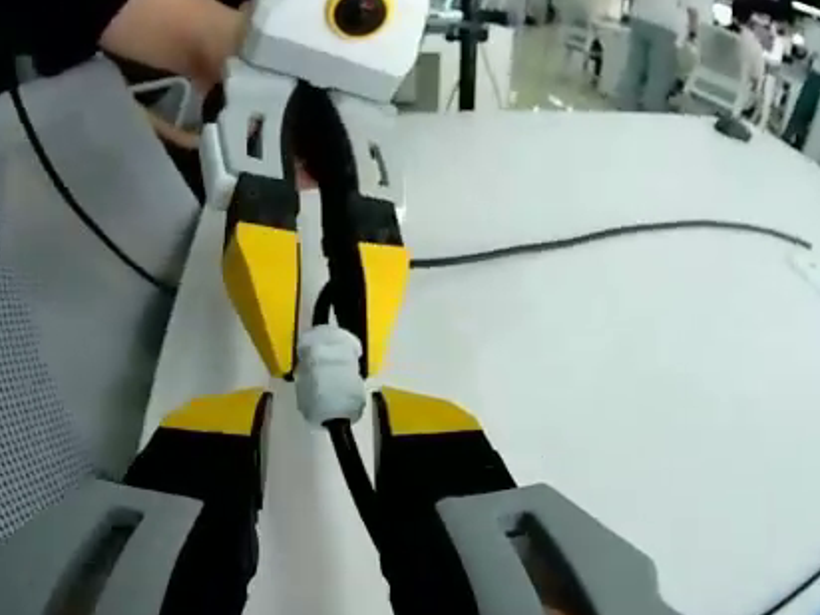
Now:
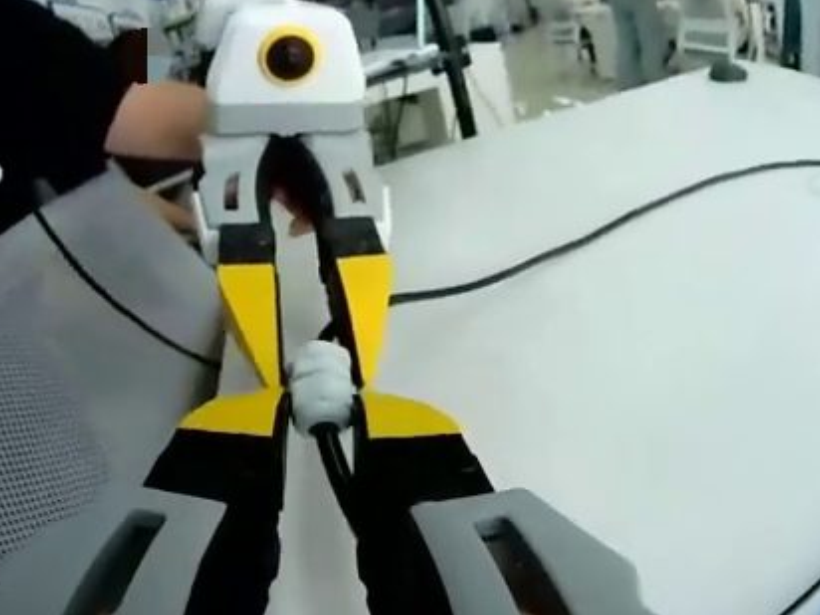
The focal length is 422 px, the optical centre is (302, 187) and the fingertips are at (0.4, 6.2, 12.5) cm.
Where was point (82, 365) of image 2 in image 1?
[34, 269]
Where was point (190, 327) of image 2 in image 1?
[150, 246]
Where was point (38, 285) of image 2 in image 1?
[1, 173]
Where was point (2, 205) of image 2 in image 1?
out of view
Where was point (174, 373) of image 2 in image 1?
[128, 294]
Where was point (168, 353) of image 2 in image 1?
[124, 271]
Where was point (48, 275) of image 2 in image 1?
[13, 162]
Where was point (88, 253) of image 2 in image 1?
[58, 147]
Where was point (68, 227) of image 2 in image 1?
[42, 114]
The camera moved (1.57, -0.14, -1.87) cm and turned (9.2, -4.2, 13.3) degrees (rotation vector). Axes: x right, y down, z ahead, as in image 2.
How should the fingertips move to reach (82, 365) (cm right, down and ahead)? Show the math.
Match in image 1: (34, 269)
Lens distortion: too large to triangulate
Depth by eye ≈ 21.4 cm
Right of the camera ≈ -13.3 cm
Down from the camera ≈ 10.7 cm
Offset = (right, down, depth) - fingertips = (-13.3, 10.7, 21.4) - (0.4, 6.2, 12.5) = (-13.7, 4.5, 8.9) cm
Would the fingertips close on that exact spot? no
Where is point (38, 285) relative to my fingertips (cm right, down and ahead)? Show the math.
Match in image 1: (1, 173)
Lens distortion: too large to triangulate
Depth by eye ≈ 22.7 cm
Right of the camera ≈ -16.9 cm
Down from the camera ≈ 6.3 cm
Offset = (right, down, depth) - fingertips = (-16.9, 6.3, 22.7) - (0.4, 6.2, 12.5) = (-17.3, 0.1, 10.2) cm
Would the fingertips close on that exact spot? no
